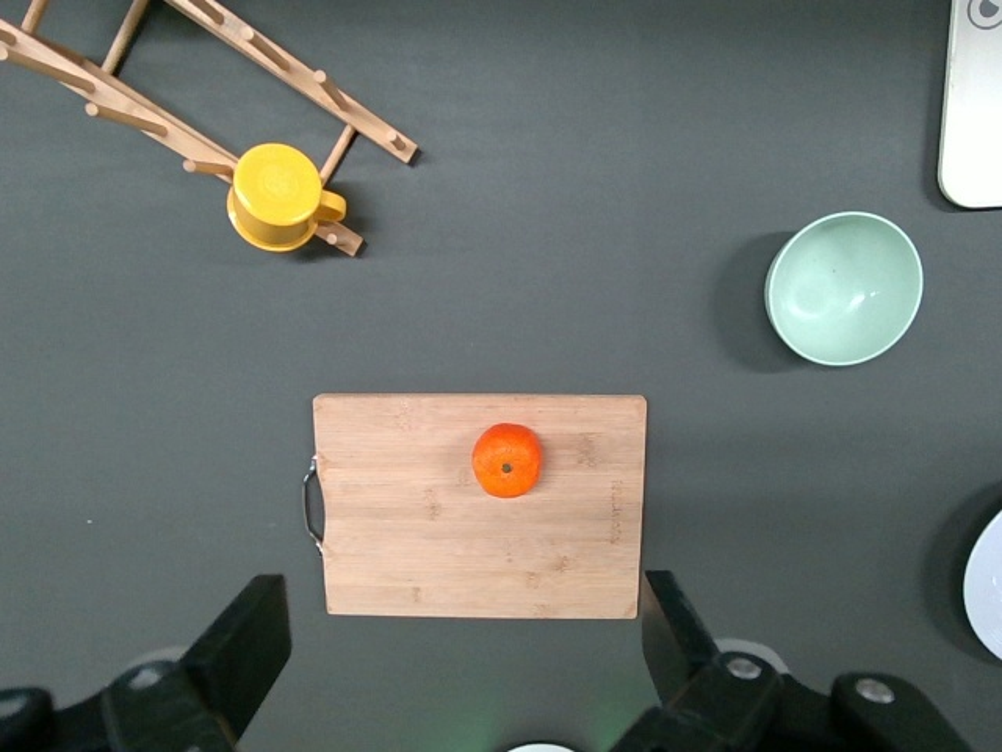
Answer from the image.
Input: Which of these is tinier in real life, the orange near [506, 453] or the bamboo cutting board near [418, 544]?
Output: the orange
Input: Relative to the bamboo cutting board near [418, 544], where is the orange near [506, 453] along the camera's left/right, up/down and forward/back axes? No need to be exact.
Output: right: 9 centimetres, then up: 10 centimetres, then back: 8 centimetres
